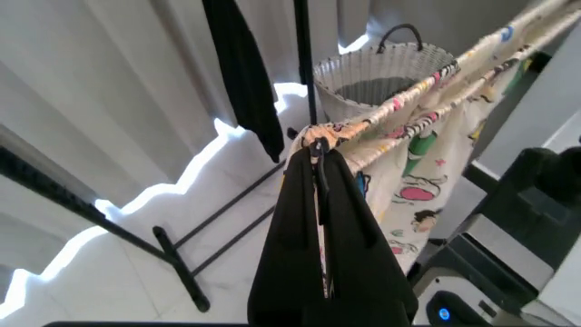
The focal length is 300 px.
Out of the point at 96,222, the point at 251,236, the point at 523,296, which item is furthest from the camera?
the point at 251,236

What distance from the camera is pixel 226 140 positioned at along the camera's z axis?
136.8 cm

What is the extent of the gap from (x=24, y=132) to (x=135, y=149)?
0.31m

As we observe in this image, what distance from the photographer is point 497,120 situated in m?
1.31

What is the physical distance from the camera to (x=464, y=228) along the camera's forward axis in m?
0.54

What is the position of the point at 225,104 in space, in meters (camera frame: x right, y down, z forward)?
(-0.254, -0.255, 1.228)

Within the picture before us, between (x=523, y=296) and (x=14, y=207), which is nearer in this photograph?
(x=523, y=296)

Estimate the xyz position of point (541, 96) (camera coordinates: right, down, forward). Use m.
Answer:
(0.715, -0.192, 0.814)

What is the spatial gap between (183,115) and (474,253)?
1.02m

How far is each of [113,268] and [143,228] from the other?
0.576 ft

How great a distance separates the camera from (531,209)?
535 mm

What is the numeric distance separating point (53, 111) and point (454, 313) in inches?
43.45

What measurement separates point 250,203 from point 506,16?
134.2 cm

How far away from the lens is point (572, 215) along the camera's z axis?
52.6cm

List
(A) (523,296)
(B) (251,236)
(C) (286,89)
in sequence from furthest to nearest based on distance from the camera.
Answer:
(C) (286,89), (B) (251,236), (A) (523,296)

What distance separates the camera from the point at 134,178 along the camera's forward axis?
118.1cm

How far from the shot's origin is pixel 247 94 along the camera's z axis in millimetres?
762

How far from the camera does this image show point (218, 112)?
4.090 feet

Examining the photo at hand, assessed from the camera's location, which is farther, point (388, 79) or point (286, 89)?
point (286, 89)

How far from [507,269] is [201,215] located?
102.7 cm

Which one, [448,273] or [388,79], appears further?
[388,79]

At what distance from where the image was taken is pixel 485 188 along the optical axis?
1.13m

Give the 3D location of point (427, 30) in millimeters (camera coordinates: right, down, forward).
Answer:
(735, -705, 1525)
